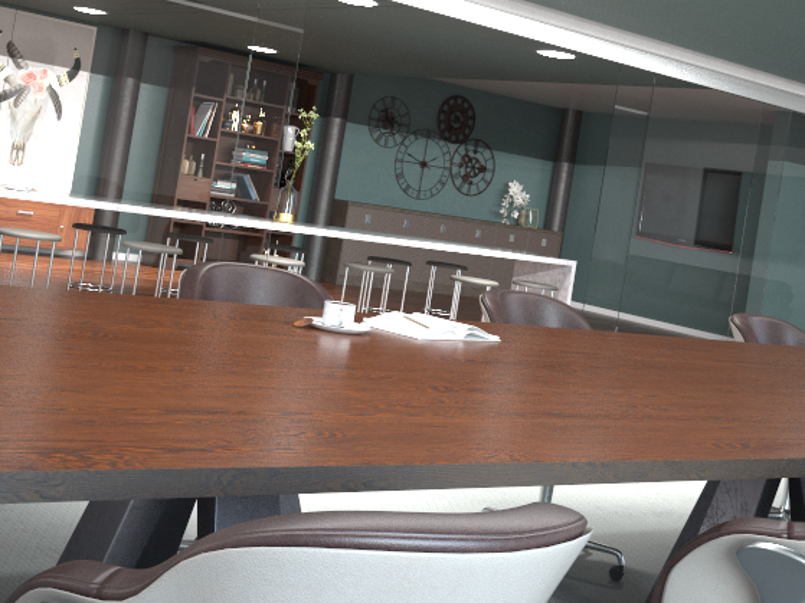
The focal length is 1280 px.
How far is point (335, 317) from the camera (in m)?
2.642
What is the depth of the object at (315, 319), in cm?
264.1
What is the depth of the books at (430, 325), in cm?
289.3
